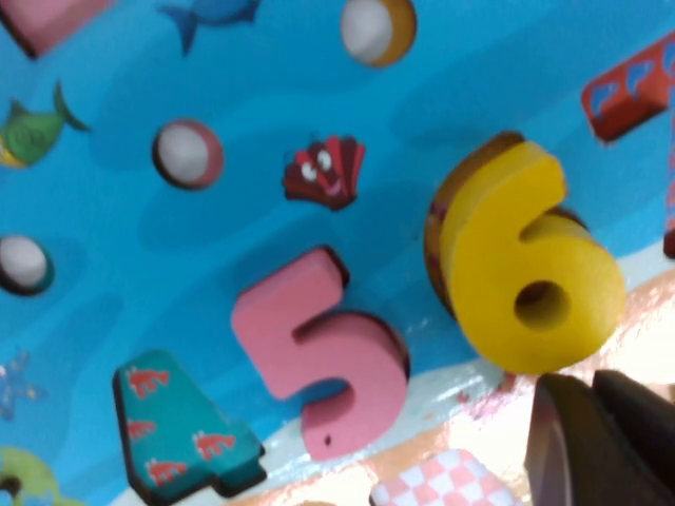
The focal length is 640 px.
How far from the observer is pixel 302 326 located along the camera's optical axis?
120 mm

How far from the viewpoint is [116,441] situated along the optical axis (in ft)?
0.443

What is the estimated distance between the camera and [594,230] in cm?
11.9

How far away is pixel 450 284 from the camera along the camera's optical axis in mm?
109

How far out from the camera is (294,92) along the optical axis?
0.360ft

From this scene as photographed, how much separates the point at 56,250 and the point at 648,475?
0.102 m

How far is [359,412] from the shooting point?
0.124m

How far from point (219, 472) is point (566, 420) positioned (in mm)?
77

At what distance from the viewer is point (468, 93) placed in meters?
0.110

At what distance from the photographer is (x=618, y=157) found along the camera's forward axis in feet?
0.375

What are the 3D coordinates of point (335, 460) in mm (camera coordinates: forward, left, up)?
(137, 1, -43)

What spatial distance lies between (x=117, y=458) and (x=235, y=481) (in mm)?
25

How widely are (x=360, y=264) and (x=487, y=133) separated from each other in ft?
0.107

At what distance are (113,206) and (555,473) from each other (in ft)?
0.286

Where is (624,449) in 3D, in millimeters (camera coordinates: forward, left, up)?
(85, -38, -25)

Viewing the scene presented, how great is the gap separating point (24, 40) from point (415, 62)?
65mm

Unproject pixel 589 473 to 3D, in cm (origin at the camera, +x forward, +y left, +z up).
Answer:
(7.9, -3.0, -2.6)

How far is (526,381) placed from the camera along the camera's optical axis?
0.131 metres
